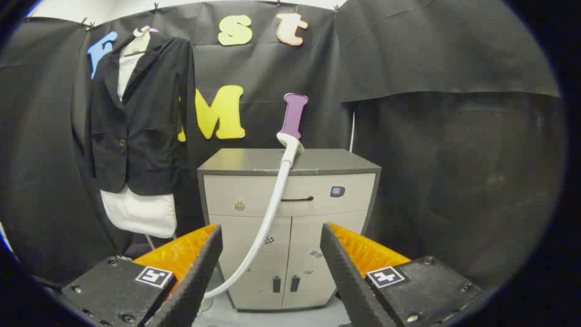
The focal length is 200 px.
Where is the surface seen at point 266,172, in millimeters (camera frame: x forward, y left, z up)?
(521, 64, -28)

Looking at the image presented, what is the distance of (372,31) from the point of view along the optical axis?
632 millimetres

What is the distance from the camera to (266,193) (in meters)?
0.54

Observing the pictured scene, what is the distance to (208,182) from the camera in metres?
0.51

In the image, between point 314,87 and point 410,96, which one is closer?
point 410,96

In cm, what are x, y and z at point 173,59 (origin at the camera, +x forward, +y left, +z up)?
(48.9, 38.7, 39.3)

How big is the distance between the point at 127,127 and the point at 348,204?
2.525 ft

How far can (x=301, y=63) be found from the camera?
98.6 centimetres

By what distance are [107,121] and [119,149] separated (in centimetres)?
13.4

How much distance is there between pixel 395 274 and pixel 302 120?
108.5 centimetres

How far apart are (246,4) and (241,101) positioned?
776 millimetres

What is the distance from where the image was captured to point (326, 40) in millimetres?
949

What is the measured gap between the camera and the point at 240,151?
775 mm

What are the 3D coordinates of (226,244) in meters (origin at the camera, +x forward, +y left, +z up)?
(0.572, 0.200, -0.305)

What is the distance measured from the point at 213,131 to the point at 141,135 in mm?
515

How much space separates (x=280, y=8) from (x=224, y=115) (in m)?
0.88

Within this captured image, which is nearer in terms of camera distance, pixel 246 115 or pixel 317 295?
pixel 317 295

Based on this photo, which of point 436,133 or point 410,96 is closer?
point 436,133

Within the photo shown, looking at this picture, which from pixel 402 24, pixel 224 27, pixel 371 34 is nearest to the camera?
pixel 402 24

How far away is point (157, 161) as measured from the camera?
514 millimetres

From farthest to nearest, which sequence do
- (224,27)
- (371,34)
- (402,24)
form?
1. (224,27)
2. (371,34)
3. (402,24)

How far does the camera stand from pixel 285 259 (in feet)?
2.06

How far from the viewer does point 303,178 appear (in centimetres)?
54.5
